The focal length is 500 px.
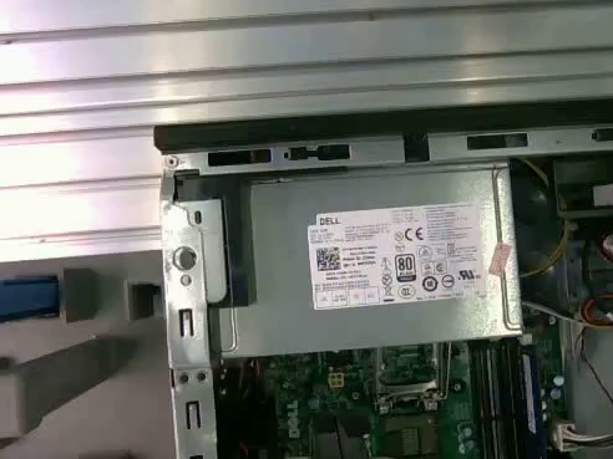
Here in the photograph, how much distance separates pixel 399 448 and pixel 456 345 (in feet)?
0.280

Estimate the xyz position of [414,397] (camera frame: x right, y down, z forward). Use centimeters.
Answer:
(7.7, 12.0, 34.8)

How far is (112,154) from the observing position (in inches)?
15.01

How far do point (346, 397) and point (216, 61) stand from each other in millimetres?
274

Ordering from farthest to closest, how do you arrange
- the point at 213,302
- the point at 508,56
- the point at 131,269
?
the point at 508,56 > the point at 131,269 > the point at 213,302

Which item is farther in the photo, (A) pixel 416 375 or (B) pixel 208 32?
(B) pixel 208 32

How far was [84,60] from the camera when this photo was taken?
387 mm

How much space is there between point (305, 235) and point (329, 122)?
5.0 centimetres

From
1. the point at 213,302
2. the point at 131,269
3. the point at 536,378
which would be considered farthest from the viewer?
the point at 131,269

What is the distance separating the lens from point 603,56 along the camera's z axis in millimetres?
398

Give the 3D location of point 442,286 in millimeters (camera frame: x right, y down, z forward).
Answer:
(61, 26, 220)

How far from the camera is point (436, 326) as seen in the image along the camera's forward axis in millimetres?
218

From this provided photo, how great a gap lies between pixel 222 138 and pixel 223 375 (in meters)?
0.102

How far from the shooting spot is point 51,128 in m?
0.382

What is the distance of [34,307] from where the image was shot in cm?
30.0

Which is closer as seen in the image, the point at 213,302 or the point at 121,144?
the point at 213,302

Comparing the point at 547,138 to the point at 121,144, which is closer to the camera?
the point at 547,138

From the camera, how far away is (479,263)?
221 millimetres

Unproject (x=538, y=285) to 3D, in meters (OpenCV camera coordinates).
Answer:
(0.174, 0.042, 0.367)

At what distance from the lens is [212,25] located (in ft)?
1.284

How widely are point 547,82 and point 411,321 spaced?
0.910 feet

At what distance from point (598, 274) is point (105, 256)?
13.71 inches

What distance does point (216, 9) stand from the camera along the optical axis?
0.392m
